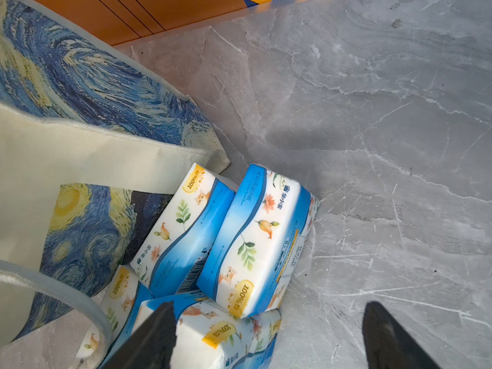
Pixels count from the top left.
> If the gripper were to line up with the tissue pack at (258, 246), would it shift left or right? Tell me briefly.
My answer: left.
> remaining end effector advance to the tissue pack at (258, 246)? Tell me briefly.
It's 13 centimeters.
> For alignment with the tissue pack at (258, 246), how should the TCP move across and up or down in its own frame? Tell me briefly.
The gripper should go 1 centimeter left and 9 centimeters down.
